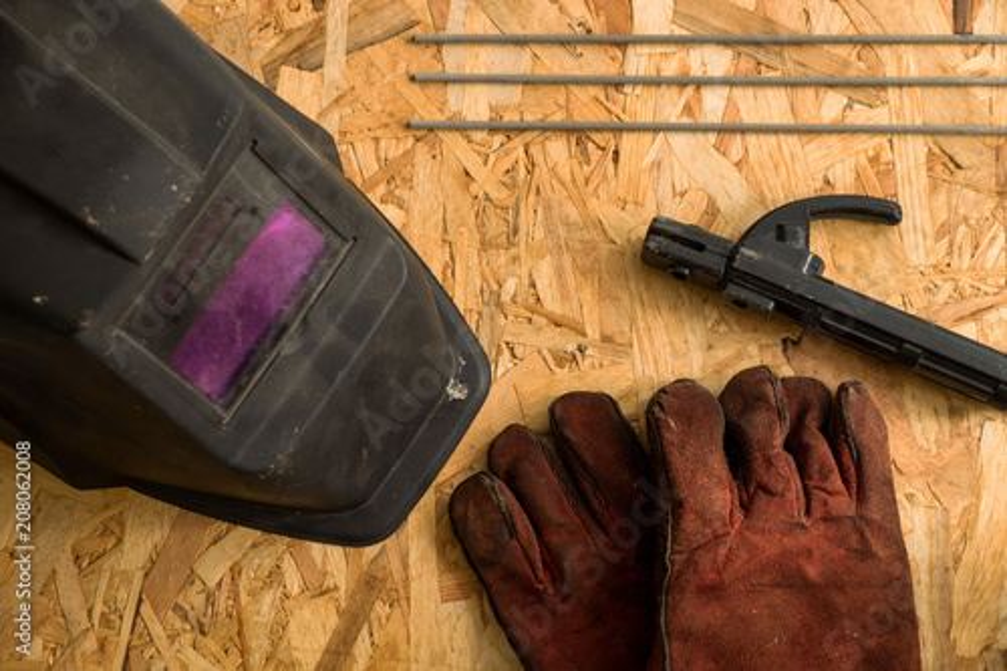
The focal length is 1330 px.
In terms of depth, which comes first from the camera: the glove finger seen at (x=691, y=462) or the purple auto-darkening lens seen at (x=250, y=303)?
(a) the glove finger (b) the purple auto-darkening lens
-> b
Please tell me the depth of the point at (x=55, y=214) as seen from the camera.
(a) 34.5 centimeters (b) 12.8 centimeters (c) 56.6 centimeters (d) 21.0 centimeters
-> c
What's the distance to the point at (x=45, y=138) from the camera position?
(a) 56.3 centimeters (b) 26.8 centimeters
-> a
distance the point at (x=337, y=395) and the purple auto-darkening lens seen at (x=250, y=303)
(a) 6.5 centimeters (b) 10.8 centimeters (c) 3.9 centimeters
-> a
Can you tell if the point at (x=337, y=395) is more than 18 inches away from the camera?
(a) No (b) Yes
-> b
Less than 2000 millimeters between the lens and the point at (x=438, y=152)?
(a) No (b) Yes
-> b
